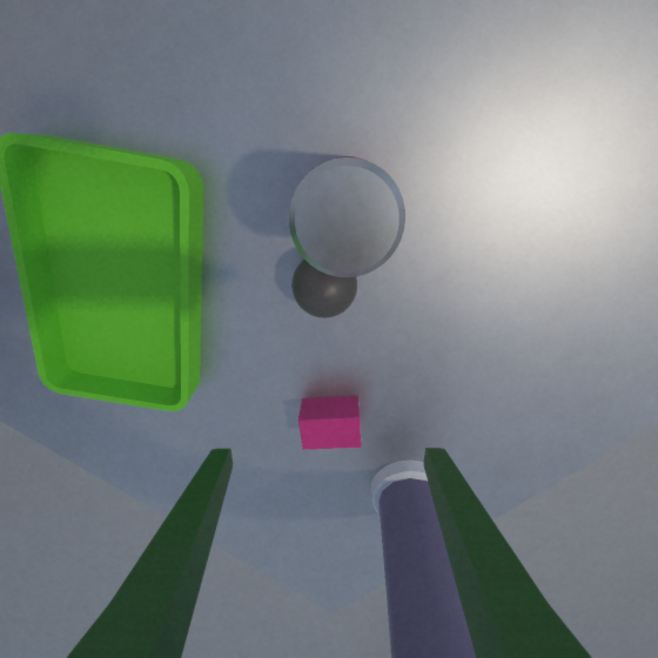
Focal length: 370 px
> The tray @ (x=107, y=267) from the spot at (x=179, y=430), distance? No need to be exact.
About 20 centimetres, straight-line.
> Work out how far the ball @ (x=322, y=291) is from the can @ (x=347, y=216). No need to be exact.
~10 centimetres
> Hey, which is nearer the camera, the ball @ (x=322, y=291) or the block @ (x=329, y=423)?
The ball, by the look of it.
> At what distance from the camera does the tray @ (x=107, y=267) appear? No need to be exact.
Maybe 35 centimetres.
